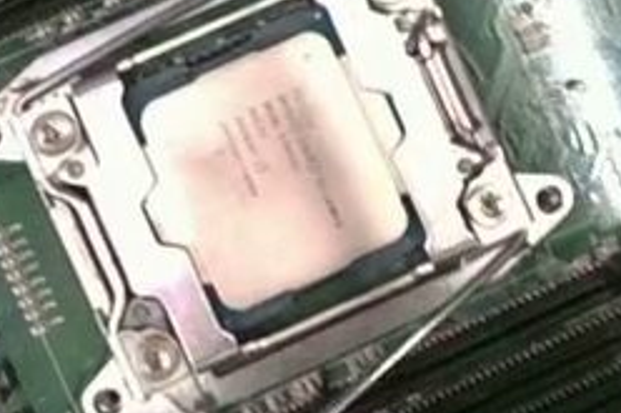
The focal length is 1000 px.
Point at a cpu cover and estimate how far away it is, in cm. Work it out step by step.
Position in the image: (446, 108)
Edges: (71, 259), (472, 76)
Apparent size = sqrt((472 - 71)^2 + (259 - 76)^2) = 441 px
Real size ≈ 8.4 cm
Depth = focal length * real size / apparent size = 1000 * 8.4 / 441 = 19.0 cm
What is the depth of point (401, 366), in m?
0.190
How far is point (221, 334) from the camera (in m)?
0.186
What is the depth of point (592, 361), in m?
0.190
